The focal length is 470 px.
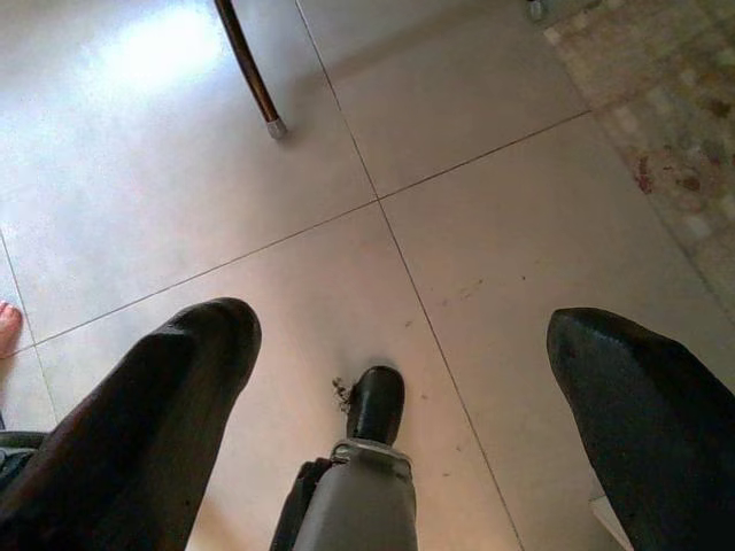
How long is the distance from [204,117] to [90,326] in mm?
369

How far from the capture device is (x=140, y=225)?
2.318ft

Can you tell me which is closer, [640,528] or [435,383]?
[640,528]

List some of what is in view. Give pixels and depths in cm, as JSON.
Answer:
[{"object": "table leg", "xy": [247, 69], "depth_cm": 58.6}]

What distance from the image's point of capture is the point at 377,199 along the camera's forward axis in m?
0.683

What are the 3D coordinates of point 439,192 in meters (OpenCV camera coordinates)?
(0.103, -0.116, 0.672)

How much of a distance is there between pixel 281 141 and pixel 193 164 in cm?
14.0

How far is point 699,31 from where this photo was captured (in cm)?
65.6

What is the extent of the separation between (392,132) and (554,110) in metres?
0.239

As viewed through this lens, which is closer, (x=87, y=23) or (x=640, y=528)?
(x=640, y=528)

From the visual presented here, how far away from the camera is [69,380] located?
2.326 feet

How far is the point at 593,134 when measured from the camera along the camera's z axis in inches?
26.33

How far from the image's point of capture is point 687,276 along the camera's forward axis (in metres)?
0.638

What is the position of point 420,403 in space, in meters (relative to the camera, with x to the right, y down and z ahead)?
(0.074, 0.184, 0.650)

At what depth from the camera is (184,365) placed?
0.228ft

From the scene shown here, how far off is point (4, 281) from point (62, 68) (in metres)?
0.355

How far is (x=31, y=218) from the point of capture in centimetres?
72.8
